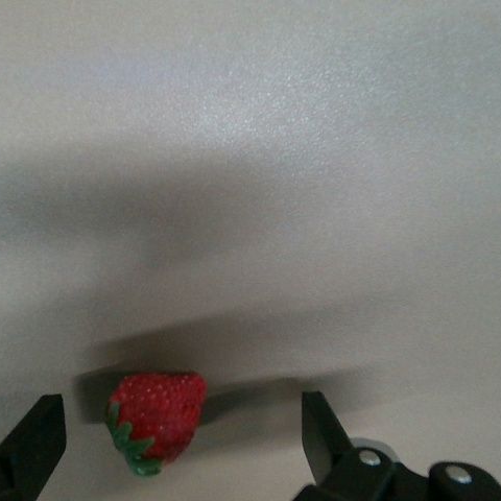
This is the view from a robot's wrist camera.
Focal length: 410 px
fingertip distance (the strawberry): 3.3 cm.
